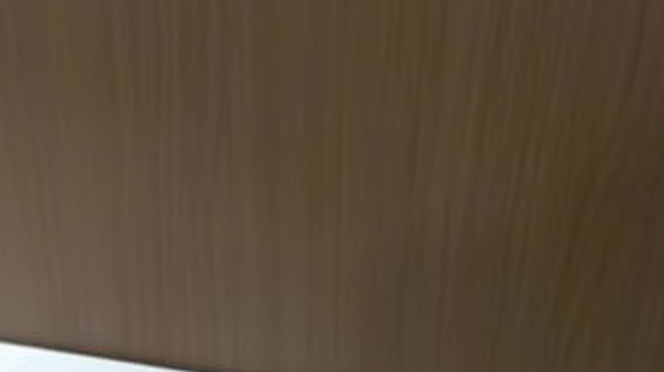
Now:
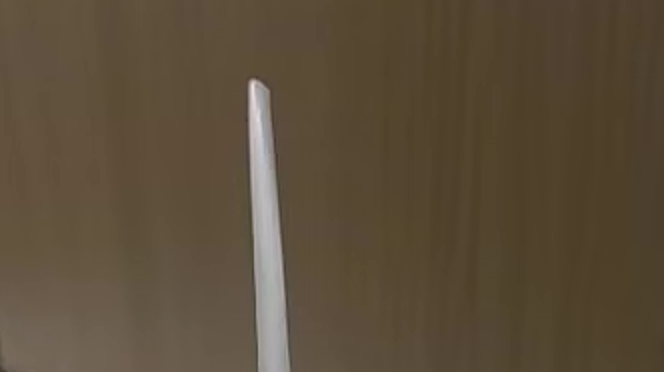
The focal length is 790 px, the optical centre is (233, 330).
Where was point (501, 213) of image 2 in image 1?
[247, 33]
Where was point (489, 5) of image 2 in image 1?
out of view
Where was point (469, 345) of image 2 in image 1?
[225, 175]
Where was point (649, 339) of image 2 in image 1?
[388, 145]
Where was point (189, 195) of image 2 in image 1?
out of view
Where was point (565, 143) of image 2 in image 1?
out of view
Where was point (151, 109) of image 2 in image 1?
out of view
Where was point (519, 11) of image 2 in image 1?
out of view
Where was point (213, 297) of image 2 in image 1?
out of view
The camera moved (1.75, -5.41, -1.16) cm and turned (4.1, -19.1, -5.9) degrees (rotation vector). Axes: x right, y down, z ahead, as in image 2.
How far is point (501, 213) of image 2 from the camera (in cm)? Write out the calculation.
Match in image 1: (247, 33)
Lens distortion: small
Without the rotation = (247, 33) rotated by (-4.1, 19.1, 5.9) degrees = (548, 95)
Shift in y = 95 - 213 = -118 px
Pixels from centre = 95 - 330 = -235 px
Depth = (focal length * move down - pixels from centre * move ahead) / shift = (790 * (-5.41) - (-235) * (-1.16)) / (-118) = (-4273.9 - 272.6) / (-118) = -4546.5 / (-118) = 38.5 cm
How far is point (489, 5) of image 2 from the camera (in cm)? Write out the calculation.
Match in image 1: out of view, so can't triangulate
Estimated depth ~ 35.3 cm
